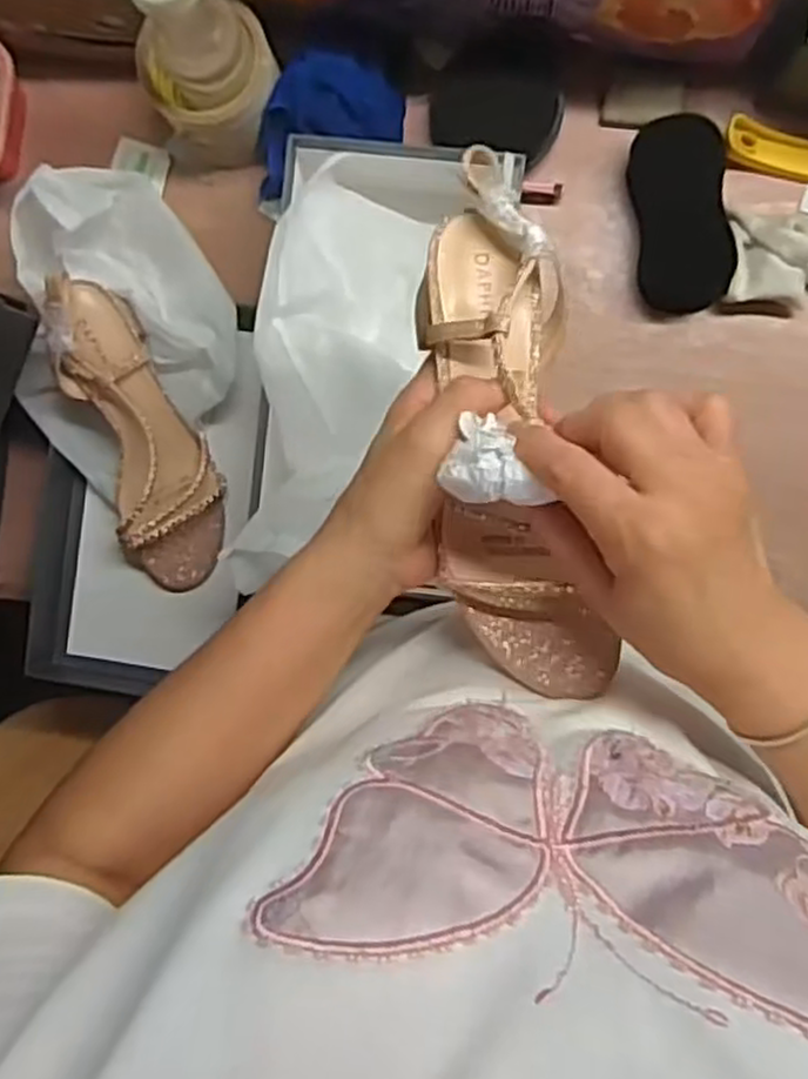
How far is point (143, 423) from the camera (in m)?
0.60
